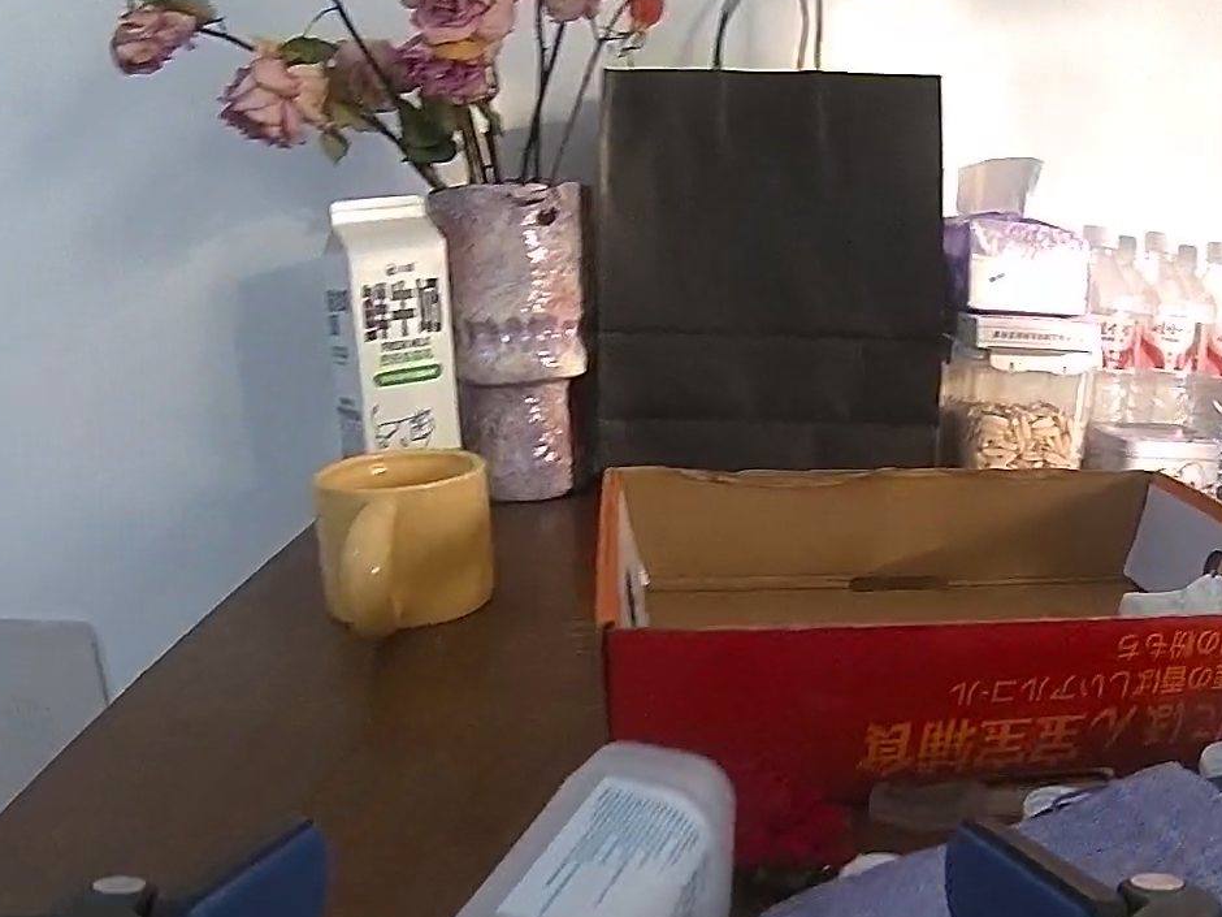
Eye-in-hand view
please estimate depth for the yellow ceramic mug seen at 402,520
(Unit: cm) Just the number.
47

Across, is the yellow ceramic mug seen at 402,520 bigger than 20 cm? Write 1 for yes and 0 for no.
0

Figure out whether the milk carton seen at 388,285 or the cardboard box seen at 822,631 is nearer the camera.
cardboard box

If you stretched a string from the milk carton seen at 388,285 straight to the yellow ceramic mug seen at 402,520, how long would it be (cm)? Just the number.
23

